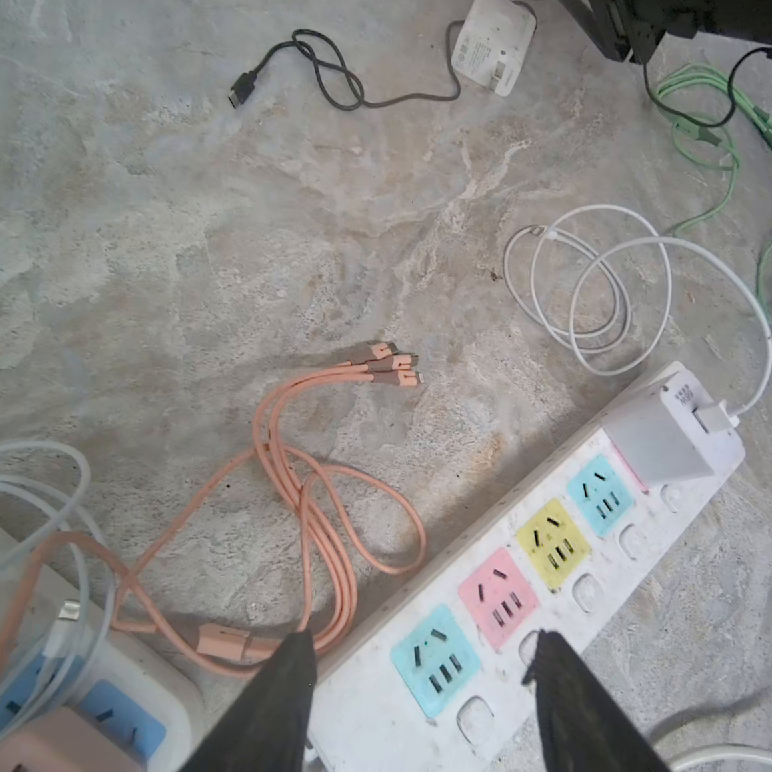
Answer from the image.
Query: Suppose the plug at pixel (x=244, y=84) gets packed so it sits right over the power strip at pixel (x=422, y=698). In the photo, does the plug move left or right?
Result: right
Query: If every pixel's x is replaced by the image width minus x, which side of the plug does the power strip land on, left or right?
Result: left
